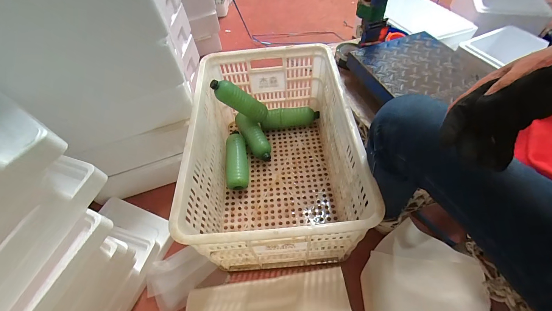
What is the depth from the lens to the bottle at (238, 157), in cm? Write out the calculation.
Opposite edges: (237, 131), (237, 189)
True span parallel to the image plane ≈ 21.0 cm
Span in pixels = 189 - 131 = 58 px
Focal length ≈ 240 px
Distance = focal length × true span / span in pixels = 240 × 21.0 / 58 = 86.9 cm
